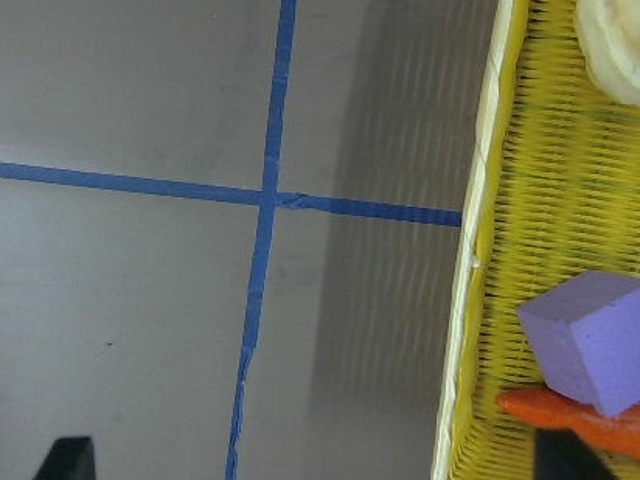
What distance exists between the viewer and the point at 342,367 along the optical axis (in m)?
0.49

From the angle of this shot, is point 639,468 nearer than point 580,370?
No

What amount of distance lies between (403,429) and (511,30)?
0.27m

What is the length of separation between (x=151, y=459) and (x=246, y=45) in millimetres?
285

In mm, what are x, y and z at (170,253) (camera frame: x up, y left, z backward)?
(-9, 98, -467)

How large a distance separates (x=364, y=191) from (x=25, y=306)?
23.5cm

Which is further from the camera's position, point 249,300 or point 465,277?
point 249,300

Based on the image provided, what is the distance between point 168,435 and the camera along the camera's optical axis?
49.3 cm

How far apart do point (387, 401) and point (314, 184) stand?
0.515ft

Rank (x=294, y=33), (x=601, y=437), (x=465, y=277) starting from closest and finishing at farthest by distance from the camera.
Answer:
1. (x=465, y=277)
2. (x=294, y=33)
3. (x=601, y=437)

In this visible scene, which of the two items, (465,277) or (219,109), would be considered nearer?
(465,277)

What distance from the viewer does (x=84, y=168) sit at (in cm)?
45.0

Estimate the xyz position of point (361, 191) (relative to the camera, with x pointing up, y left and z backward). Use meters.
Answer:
(0.031, -0.026, -0.470)

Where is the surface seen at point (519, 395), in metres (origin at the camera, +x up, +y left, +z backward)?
(-0.100, -0.128, -0.487)

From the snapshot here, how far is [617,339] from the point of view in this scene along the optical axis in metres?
0.43

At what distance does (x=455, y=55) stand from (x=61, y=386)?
33.8cm

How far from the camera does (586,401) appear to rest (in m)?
0.44

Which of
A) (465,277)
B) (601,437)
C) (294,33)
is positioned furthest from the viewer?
(601,437)

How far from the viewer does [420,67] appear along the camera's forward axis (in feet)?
1.50

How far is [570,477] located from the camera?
5.35 inches

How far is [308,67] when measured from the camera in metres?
0.45

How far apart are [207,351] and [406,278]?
0.461 ft

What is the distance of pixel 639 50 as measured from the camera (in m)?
0.42
